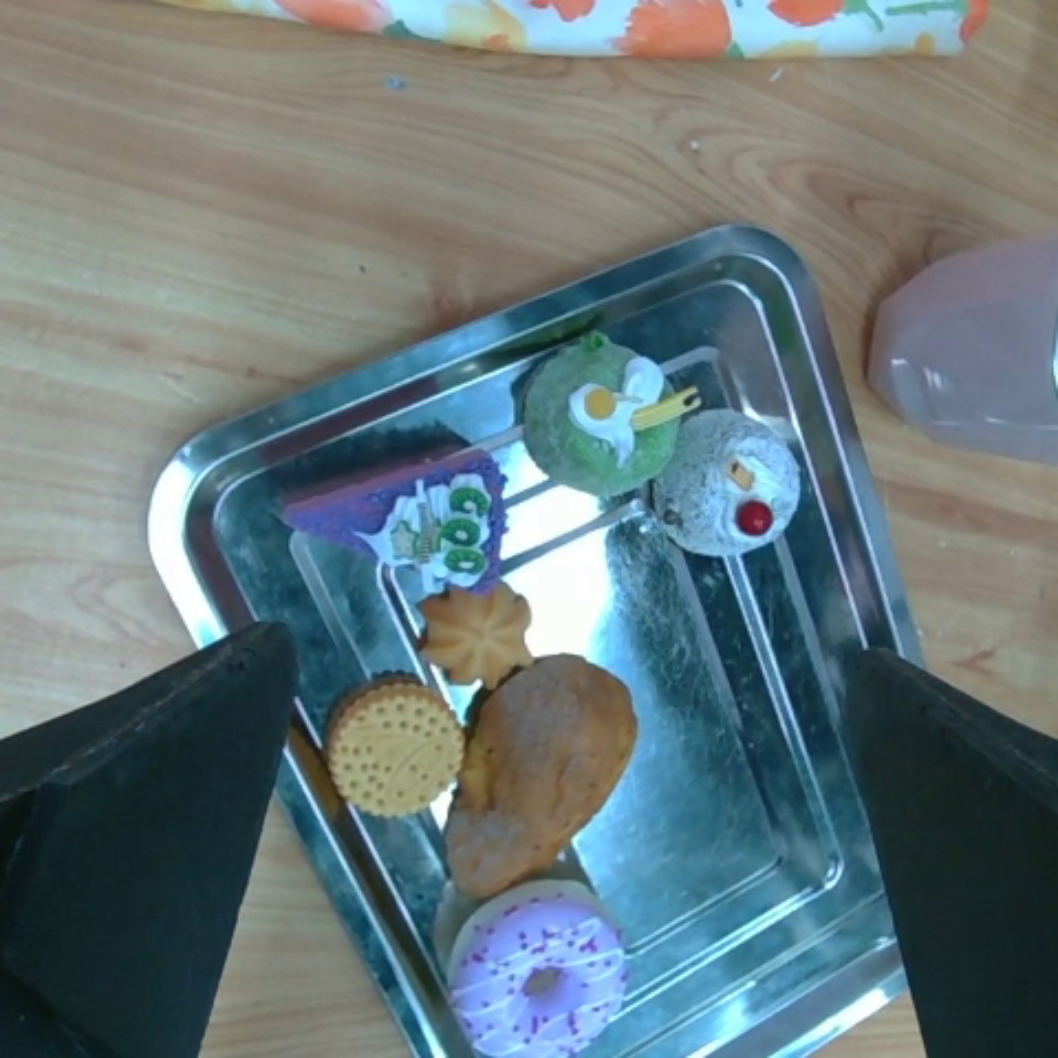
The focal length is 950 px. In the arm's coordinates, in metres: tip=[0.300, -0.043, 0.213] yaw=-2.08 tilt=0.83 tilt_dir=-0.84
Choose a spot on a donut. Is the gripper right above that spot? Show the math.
Donut: at (538, 953)
Going straight down, the gripper lands at: (404, 546)
Error right in the picture ≈ 0.051 m
Error up in the picture ≈ -0.155 m
Picture right, in the arm's axes = (cos(yaw), sin(yaw)) = (cos(-2.08), sin(-2.08)) = (-0.487, -0.873)
Picture up, in the arm's axes = (-sin(yaw), cos(yaw)) = (0.873, -0.487)
Move = error right * picture right + error up * picture up = 0.051 * (-0.487, -0.873) + (-0.155) * (0.873, -0.487) = (-0.160, 0.031) m
New position = tip + move = (0.300, -0.043) + (-0.160, 0.031) = (0.140, -0.012) m
Length of the move = sqrt((-0.160)^2 + 0.031^2) = 0.163 m
Lined up (within 0.02 m)? 0.163 >= 0.02, so no
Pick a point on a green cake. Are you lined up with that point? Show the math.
Green cake: at (598, 463)
Going straight down, the gripper lands at: (404, 546)
Error right in the picture ≈ 0.068 m
Error up in the picture ≈ 0.026 m
Picture right, in the arm's axes = (cos(yaw), sin(yaw)) = (cos(-2.08), sin(-2.08)) = (-0.487, -0.873)
Picture up, in the arm's axes = (-sin(yaw), cos(yaw)) = (0.873, -0.487)
Move = error right * picture right + error up * picture up = 0.068 * (-0.487, -0.873) + 0.026 * (0.873, -0.487) = (-0.010, -0.072) m
New position = tip + move = (0.300, -0.043) + (-0.010, -0.072) = (0.290, -0.115) m
Length of the move = sqrt((-0.010)^2 + (-0.072)^2) = 0.073 m
Lined up (within 0.02 m)? 0.073 >= 0.02, so no
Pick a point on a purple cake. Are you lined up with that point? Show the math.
Purple cake: at (415, 516)
Going straight down, the gripper lands at: (404, 546)
Error right in the picture ≈ 0.004 m
Error up in the picture ≈ 0.010 m
Picture right, in the arm's axes = (cos(yaw), sin(yaw)) = (cos(-2.08), sin(-2.08)) = (-0.487, -0.873)
Picture up, in the arm's axes = (-sin(yaw), cos(yaw)) = (0.873, -0.487)
Move = error right * picture right + error up * picture up = 0.004 * (-0.487, -0.873) + 0.010 * (0.873, -0.487) = (0.007, -0.008) m
New position = tip + move = (0.300, -0.043) + (0.007, -0.008) = (0.307, -0.051) m
Length of the move = sqrt(0.007^2 + (-0.008)^2) = 0.011 m
Lined up (within 0.02 m)? 0.011 < 0.02, so yes
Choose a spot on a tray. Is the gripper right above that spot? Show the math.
Tray: at (721, 854)
Going straight down, the gripper lands at: (404, 546)
Error right in the picture ≈ 0.141 m
Error up in the picture ≈ -0.139 m
Picture right, in the arm's axes = (cos(yaw), sin(yaw)) = (cos(-2.08), sin(-2.08)) = (-0.487, -0.873)
Picture up, in the arm's axes = (-sin(yaw), cos(yaw)) = (0.873, -0.487)
Move = error right * picture right + error up * picture up = 0.141 * (-0.487, -0.873) + (-0.139) * (0.873, -0.487) = (-0.190, -0.055) m
New position = tip + move = (0.300, -0.043) + (-0.190, -0.055) = (0.110, -0.098) m
Length of the move = sqrt((-0.190)^2 + (-0.055)^2) = 0.198 m
Lined up (within 0.02 m)? 0.198 >= 0.02, so no
